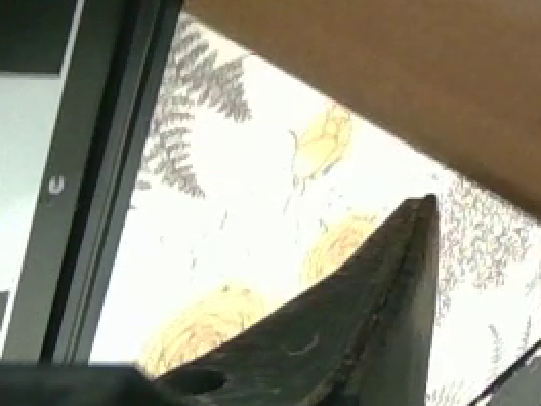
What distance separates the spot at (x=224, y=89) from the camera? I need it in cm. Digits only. 18.9
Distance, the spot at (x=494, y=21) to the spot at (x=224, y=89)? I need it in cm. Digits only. 8.8
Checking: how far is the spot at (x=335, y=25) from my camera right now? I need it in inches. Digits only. 4.9
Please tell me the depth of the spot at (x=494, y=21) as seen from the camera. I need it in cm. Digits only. 10.8
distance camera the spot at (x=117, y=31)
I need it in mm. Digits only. 144
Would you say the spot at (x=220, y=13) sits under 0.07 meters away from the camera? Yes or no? no
